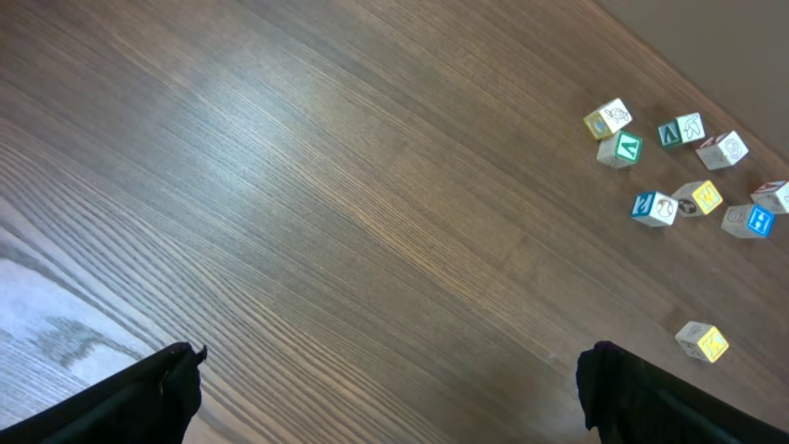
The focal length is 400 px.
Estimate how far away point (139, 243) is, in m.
0.389
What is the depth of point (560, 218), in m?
0.458
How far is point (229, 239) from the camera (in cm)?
40.1
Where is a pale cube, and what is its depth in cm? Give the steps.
Position in the image: (699, 338)
Edge pixels: (688, 354), (715, 327)
Span in the image = √((715 − 688)² + (354 − 327)²) = 38 px
Real span ≈ 4.2 cm
Distance = focal length × real span ÷ span in the image = 400 × 4.2 ÷ 38 = 44.2 cm
